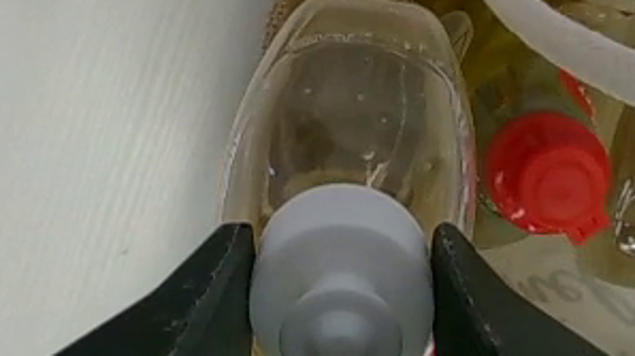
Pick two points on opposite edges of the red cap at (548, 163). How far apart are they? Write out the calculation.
Real size ≈ 2.9 cm
Opposite edges: (541, 234), (553, 113)
Size in pixels = √((553 − 541)² + (234 − 113)²) = 122 px
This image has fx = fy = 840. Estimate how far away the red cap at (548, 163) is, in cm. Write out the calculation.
Distance from the camera = focal length × real size / size in pixels = 840 × 2.9 / 122 = 20.0 cm
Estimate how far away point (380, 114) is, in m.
0.164
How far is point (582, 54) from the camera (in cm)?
16.0
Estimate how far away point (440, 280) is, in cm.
12.9
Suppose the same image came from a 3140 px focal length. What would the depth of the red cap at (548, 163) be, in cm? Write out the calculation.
Distance from the camera = focal length × real size / size in pixels = 3140 × 2.9 / 122 = 74.6 cm
